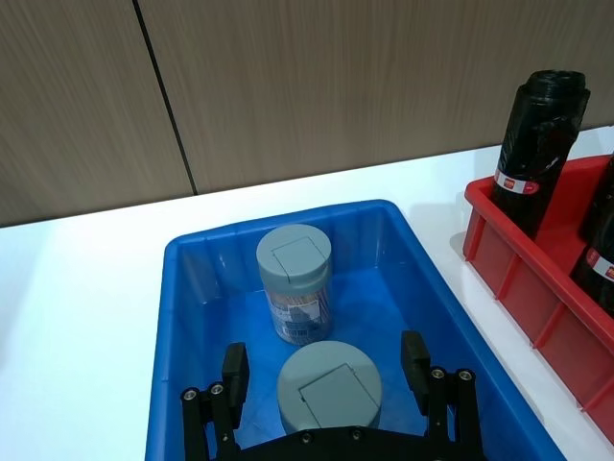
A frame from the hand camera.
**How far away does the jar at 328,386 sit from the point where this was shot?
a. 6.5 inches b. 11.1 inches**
a.

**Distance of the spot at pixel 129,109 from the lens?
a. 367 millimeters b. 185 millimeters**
a.

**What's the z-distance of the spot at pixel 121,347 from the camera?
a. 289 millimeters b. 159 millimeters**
a.

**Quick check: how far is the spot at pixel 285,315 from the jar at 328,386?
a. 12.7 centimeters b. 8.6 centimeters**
b.

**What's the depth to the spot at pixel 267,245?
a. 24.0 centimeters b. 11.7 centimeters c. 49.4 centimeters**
a.

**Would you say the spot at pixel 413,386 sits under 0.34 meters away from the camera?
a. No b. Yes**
b.

